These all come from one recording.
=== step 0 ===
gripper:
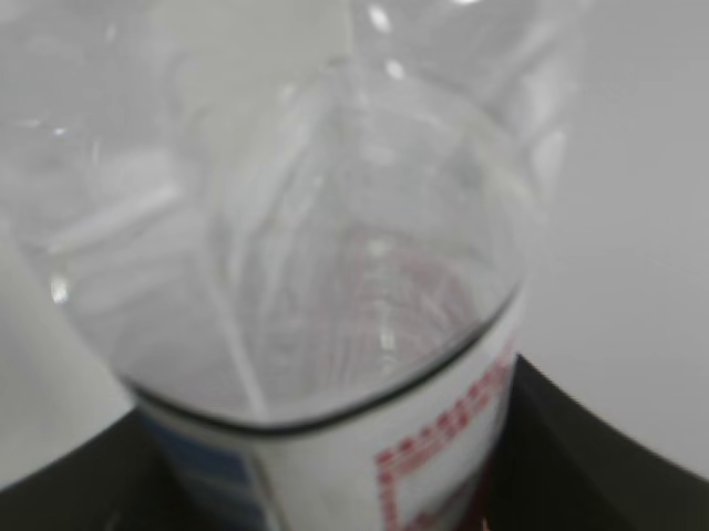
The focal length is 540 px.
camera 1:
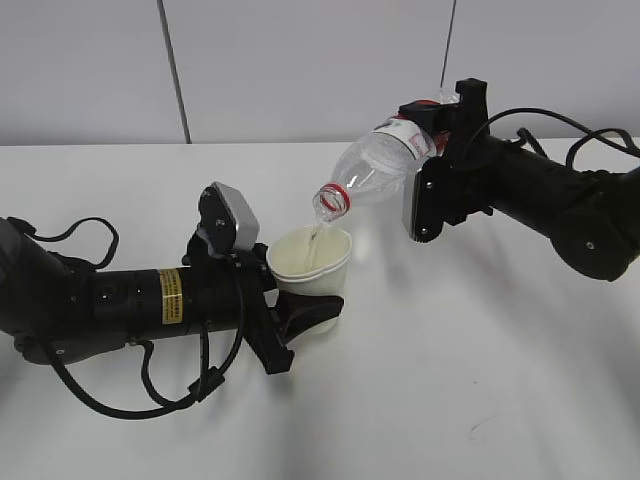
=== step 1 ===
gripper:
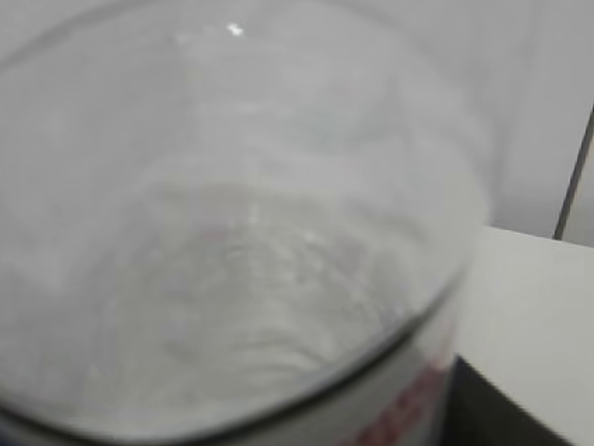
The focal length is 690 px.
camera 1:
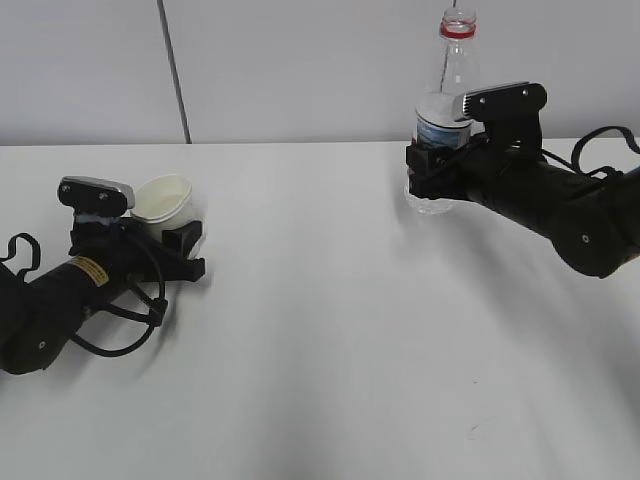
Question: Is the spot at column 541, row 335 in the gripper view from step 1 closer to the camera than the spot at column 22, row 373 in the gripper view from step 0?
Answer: no

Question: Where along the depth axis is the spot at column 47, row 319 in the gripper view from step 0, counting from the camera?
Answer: around 0.234 metres

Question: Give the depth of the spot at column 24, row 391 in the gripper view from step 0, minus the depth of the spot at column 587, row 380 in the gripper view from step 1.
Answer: -0.055 metres

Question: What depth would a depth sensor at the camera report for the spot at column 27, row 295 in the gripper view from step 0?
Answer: around 0.225 metres

